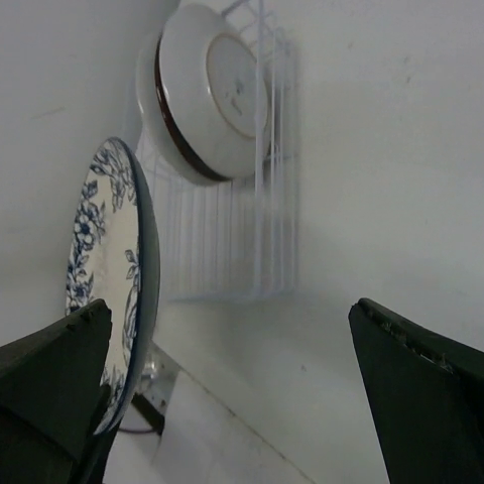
fingertips to the white blue-flowered plate @ [103, 271] along approach axis = 107mm
left or right the white blue-flowered plate @ [103, 271] = Left
